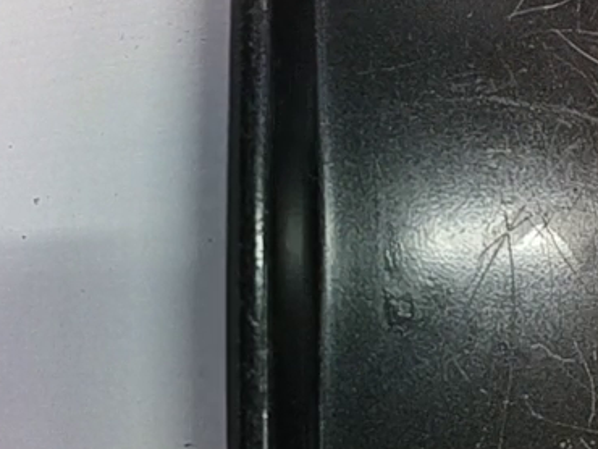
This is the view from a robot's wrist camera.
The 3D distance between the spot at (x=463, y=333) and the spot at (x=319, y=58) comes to 58 millimeters.
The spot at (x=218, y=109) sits 103 millimeters from the camera.
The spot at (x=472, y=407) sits 96 millimeters from the camera.
